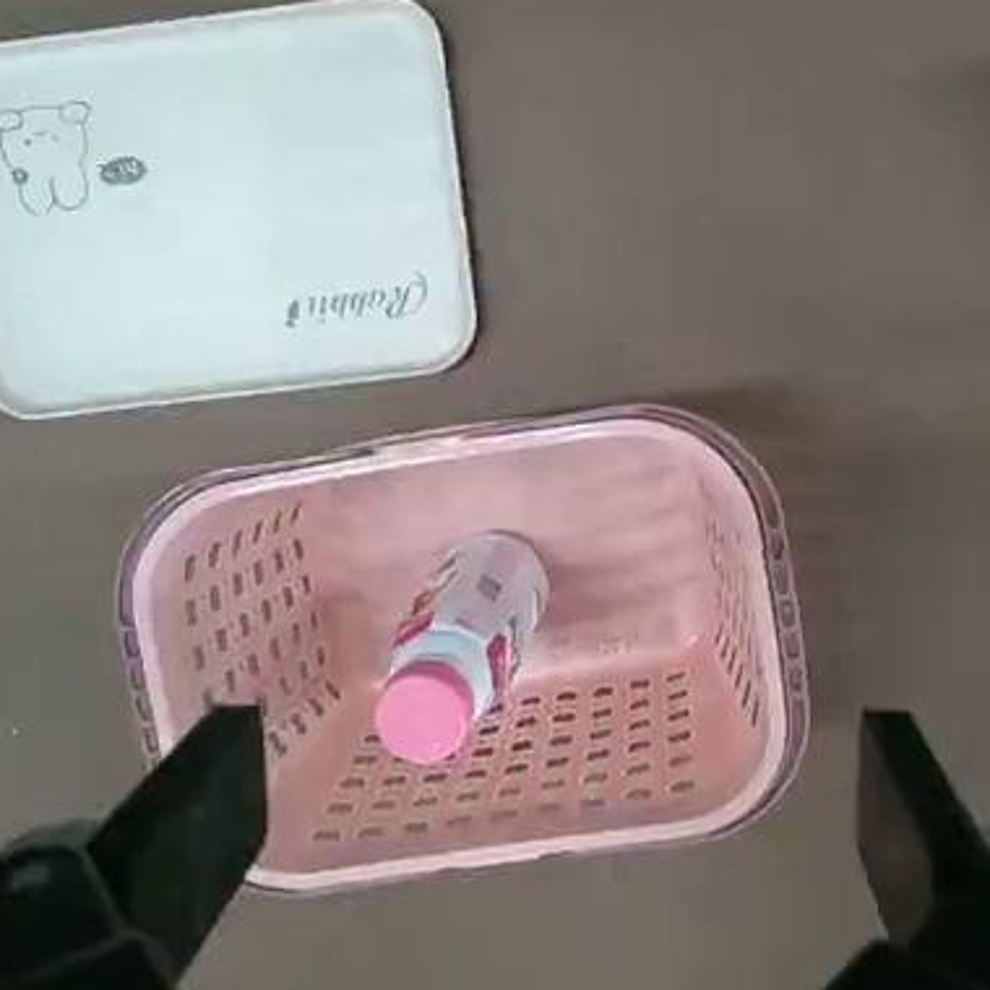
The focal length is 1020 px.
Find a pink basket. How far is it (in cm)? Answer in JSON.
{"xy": [650, 728], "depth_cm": 54.3}
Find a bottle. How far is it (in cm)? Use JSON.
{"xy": [457, 644], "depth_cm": 44.2}
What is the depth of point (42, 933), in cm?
8.8
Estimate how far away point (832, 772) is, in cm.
62.5
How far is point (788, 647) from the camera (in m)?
0.442
